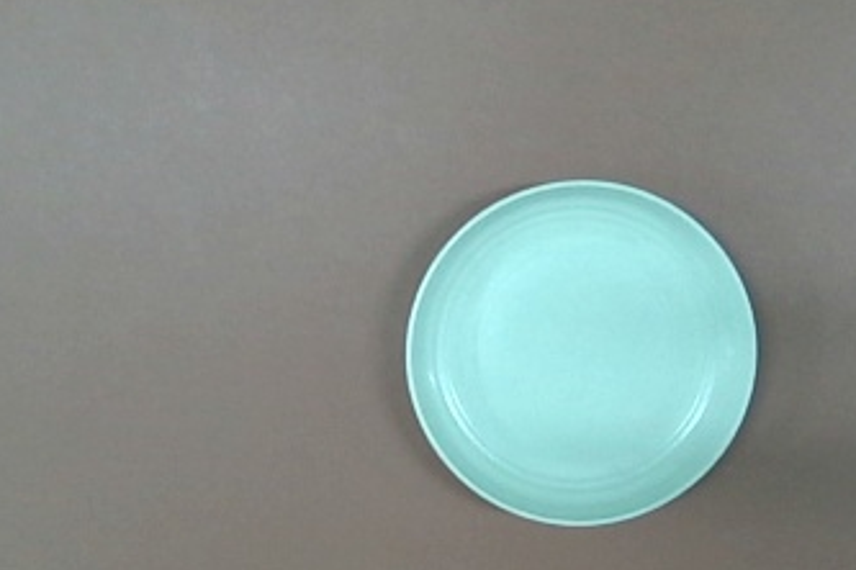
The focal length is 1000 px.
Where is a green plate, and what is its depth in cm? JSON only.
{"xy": [584, 353], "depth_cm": 58.8}
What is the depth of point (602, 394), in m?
0.590
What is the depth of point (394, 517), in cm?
60.8
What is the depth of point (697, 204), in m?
0.582
